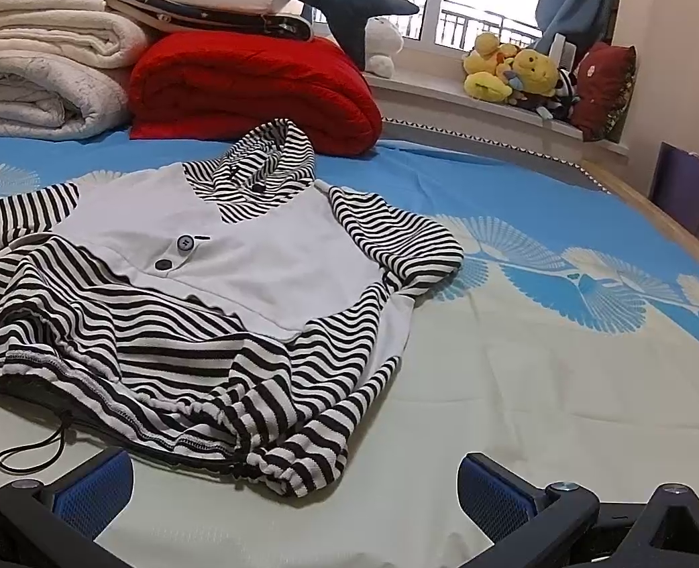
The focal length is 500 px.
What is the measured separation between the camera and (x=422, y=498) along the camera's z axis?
35.2 cm

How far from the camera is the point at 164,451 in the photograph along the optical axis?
0.335 meters

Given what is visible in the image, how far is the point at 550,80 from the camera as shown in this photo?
1610 millimetres

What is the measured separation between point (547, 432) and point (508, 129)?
1404 millimetres

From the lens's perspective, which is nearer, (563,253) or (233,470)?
(233,470)

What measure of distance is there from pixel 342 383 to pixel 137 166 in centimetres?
69.9

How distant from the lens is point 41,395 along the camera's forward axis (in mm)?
333

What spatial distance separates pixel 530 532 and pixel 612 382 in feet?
1.804

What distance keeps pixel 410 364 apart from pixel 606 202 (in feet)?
3.632

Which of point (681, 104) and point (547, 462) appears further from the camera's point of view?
point (681, 104)

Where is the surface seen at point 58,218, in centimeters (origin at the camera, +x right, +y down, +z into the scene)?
(-39.5, -10.0, 60.8)

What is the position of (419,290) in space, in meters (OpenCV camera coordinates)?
(0.087, 0.007, 0.625)

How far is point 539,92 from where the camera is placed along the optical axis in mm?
1645

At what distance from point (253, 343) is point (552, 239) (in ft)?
2.350

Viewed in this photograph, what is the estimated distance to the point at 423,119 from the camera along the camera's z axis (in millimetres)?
1597

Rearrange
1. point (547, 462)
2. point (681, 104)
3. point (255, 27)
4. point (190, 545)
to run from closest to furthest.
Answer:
point (190, 545), point (547, 462), point (255, 27), point (681, 104)

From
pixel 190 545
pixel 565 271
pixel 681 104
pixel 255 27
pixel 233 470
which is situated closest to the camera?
pixel 190 545

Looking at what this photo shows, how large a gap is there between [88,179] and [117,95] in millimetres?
363

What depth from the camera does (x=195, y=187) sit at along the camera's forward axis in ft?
2.630

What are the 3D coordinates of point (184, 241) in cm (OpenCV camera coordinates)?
(-19.9, -5.5, 59.1)

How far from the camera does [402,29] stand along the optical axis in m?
2.282

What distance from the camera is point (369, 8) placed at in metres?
1.140

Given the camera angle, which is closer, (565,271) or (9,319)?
(9,319)
